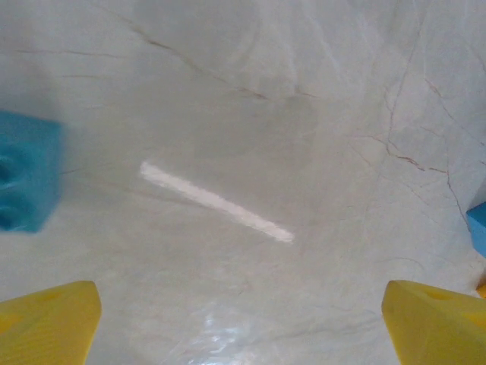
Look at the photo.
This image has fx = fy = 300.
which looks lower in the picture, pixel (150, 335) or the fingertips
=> pixel (150, 335)
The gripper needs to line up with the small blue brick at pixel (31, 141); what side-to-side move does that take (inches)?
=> 2.3 inches left
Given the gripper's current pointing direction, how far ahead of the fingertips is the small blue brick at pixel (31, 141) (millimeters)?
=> 12 millimeters
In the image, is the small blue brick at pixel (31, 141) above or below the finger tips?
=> above
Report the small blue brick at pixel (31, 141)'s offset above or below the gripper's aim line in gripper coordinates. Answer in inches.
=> 1.8 inches up
